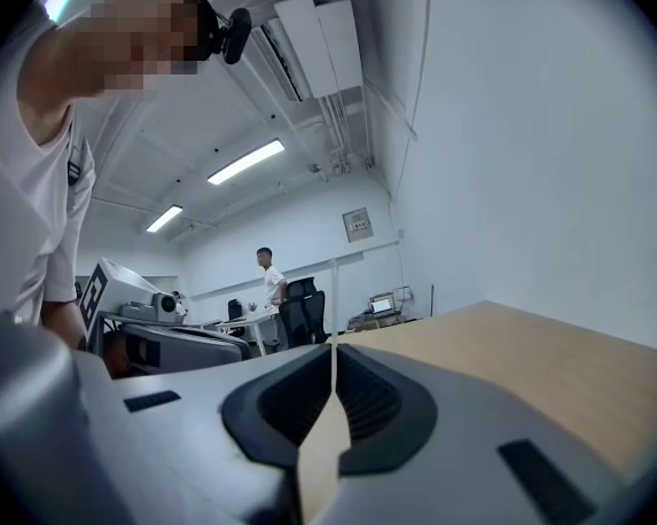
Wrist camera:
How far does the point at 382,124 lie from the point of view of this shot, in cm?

173.5 centimeters

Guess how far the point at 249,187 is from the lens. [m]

3.210 meters

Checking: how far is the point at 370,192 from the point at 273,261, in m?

2.332 meters

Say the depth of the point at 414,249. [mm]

2235 millimeters

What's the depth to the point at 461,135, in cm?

61.6 centimeters

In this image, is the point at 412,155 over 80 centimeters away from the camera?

Yes

